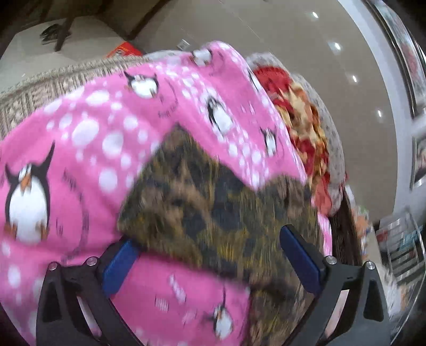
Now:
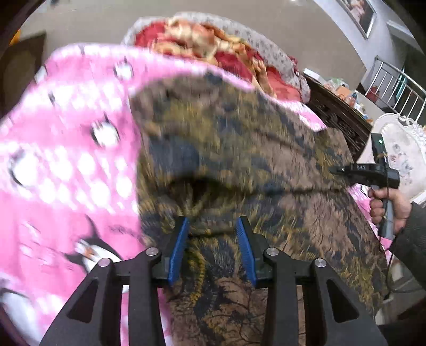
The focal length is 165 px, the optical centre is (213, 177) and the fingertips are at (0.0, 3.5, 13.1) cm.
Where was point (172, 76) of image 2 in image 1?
[292, 179]
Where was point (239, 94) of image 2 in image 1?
[310, 216]
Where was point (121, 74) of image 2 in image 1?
[268, 146]
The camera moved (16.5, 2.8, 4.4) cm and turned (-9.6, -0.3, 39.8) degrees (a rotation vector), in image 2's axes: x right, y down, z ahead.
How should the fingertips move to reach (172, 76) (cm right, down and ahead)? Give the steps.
Same point in image 1: (292, 179)
Lens distortion: too large to triangulate
Estimated depth: about 22.3 cm
Right of the camera: about -6.5 cm
Down from the camera: about -16.2 cm
From the fingertips = (right, down, depth) - fingertips = (-6.5, -16.2, 22.3) - (0.0, 3.5, 13.1) = (-6.5, -19.7, 9.2) cm
Would the fingertips close on that exact spot? no
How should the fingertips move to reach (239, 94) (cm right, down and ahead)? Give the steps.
Same point in image 1: (310, 216)
Lens distortion: too large to triangulate
Estimated depth: about 28.0 cm
Right of the camera: about 4.9 cm
Down from the camera: about -15.7 cm
From the fingertips = (right, down, depth) - fingertips = (4.9, -15.7, 28.0) - (0.0, 3.5, 13.1) = (4.9, -19.2, 14.9) cm
Would the fingertips close on that exact spot? no
